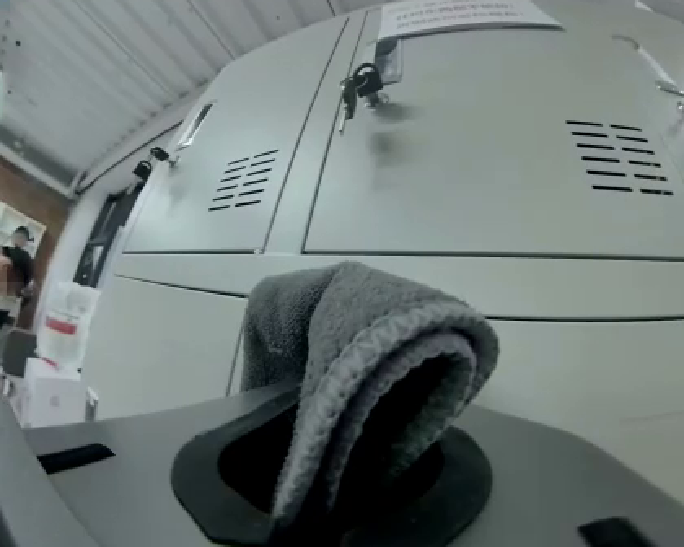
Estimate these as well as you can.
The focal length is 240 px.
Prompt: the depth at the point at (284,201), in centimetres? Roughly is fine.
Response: Estimated at 17 centimetres.

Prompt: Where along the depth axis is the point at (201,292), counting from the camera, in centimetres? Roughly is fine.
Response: The camera is 17 centimetres from the point at (201,292).

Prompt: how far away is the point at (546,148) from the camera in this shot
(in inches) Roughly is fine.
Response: 5 inches, roughly.

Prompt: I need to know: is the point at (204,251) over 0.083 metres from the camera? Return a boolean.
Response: True

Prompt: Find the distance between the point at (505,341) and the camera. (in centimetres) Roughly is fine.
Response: Its depth is about 10 centimetres.

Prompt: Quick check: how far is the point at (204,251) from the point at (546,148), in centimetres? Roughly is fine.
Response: ~26 centimetres

